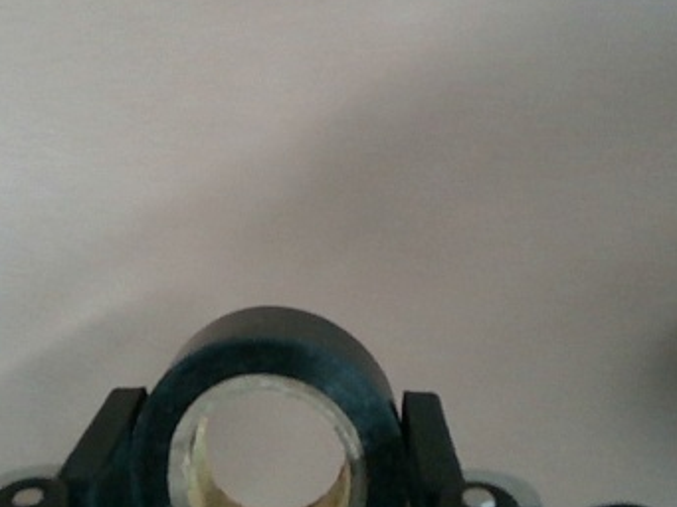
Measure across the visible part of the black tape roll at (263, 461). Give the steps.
Real size: about 4.8 cm
Edges: (131, 461), (402, 461)
Apparent size = 402 - 131 = 271 px
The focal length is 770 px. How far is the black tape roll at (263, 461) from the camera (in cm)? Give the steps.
Distance from the camera = focal length * real size / apparent size = 770 * 4.8 / 271 = 13.6 cm
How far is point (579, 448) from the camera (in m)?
0.264
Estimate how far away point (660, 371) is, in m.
0.263
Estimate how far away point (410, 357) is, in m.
0.251
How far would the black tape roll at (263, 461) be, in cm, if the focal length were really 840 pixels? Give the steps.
Distance from the camera = focal length * real size / apparent size = 840 * 4.8 / 271 = 14.9 cm
